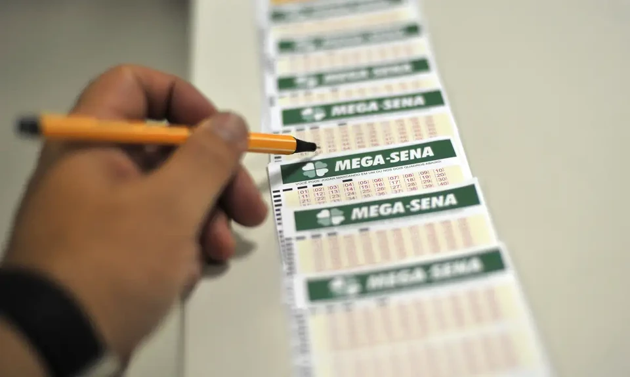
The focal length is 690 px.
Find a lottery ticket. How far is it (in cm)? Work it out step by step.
Position in the image: (386, 243)
Edges: (282, 259), (493, 227)
Size in the image = sqrt((493 - 282)**2 + (259 - 227)**2) = 213 px
Real size ~ 8.1 cm
Distance from the camera = focal length * real size / size in the image = 690 * 8.1 / 213 = 26.2 cm
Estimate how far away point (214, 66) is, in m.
0.33
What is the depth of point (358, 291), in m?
0.25
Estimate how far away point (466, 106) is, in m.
0.31
